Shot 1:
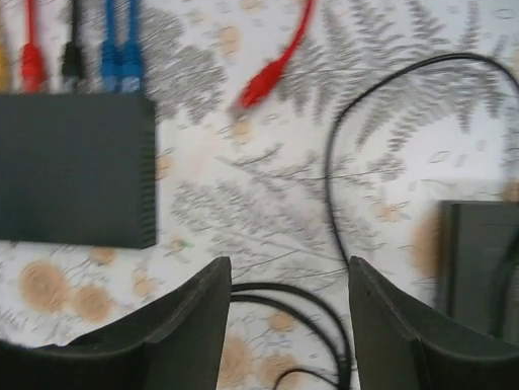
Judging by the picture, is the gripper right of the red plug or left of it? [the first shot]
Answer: right
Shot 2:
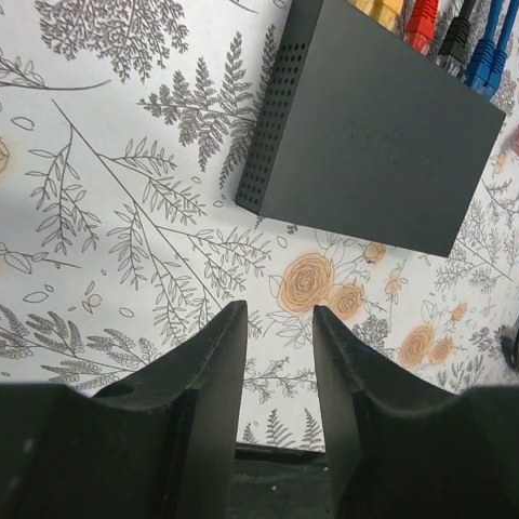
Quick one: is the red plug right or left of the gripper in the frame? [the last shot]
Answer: right
